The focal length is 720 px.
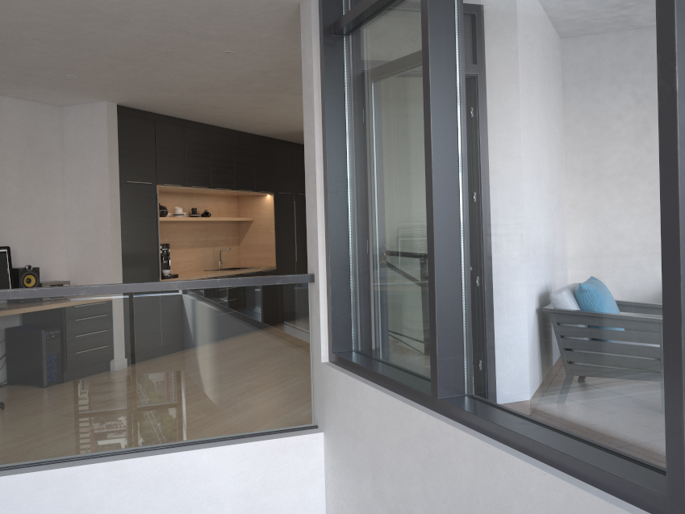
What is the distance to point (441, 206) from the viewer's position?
9.46ft

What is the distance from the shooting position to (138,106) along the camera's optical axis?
749 cm

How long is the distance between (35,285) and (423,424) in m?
4.96

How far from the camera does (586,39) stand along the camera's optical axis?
2.17 m

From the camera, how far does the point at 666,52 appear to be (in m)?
1.73

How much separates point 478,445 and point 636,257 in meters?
0.91

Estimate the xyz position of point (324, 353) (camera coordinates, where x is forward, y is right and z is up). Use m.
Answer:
(4.09, -0.10, -0.55)

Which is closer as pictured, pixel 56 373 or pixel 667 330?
pixel 667 330

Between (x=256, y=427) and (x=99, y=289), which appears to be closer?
(x=99, y=289)

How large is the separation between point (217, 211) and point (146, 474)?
6.49m

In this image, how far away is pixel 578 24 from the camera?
2203 millimetres

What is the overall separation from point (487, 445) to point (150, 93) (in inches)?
211

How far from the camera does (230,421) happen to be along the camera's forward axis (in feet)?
13.2

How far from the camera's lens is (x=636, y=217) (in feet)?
6.62

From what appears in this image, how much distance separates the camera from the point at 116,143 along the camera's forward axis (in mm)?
7249

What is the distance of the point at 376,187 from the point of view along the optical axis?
3689 millimetres

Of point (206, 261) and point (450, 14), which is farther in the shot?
point (206, 261)

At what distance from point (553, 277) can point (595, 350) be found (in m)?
0.29

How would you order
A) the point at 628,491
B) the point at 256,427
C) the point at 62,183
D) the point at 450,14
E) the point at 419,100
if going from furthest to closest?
the point at 62,183, the point at 256,427, the point at 419,100, the point at 450,14, the point at 628,491

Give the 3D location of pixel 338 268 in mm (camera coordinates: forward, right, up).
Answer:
(4046, -23, -63)

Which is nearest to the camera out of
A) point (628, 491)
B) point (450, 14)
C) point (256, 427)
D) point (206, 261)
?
point (628, 491)

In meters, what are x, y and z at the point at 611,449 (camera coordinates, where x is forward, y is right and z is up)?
(2.16, 0.81, -0.58)

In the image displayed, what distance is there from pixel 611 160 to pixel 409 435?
4.93 ft
